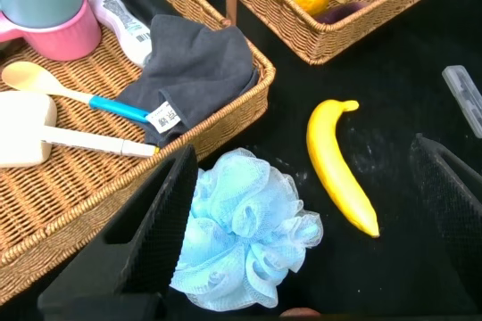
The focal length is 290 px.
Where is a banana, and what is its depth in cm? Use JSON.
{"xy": [340, 183], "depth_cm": 33.1}
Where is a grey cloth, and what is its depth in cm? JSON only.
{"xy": [199, 71], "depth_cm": 33.5}
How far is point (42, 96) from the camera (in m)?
0.310
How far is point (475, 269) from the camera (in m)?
0.082
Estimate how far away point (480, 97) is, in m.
0.441
